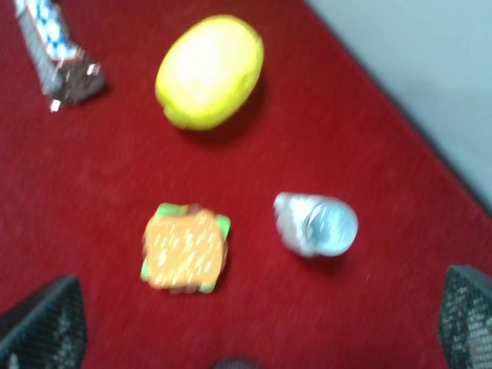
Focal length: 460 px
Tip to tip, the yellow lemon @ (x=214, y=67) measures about 83 mm.
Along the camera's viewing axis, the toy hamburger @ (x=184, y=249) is 316 mm out.
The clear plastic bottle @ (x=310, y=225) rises 78 mm from the table.
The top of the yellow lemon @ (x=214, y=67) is 54 mm above the table.
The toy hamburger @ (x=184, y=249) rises 30 mm from the table.
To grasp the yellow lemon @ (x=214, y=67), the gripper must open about 59 mm.
